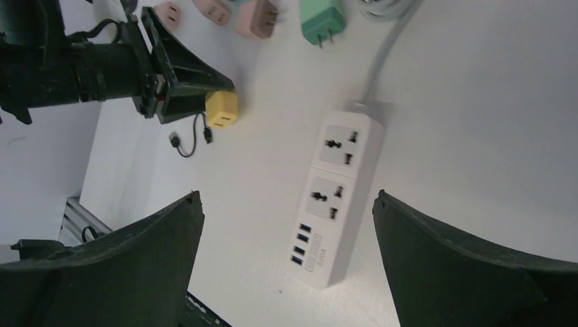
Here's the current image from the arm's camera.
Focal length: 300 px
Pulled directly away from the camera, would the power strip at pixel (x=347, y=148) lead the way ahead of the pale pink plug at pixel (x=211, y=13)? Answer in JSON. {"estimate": "no"}
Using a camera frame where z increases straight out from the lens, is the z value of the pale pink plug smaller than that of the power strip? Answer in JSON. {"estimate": "no"}
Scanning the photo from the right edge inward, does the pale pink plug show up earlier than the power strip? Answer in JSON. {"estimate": "no"}
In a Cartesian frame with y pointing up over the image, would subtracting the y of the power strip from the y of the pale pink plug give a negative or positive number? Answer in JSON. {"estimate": "positive"}
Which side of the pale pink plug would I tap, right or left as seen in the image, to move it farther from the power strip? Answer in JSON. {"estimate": "right"}
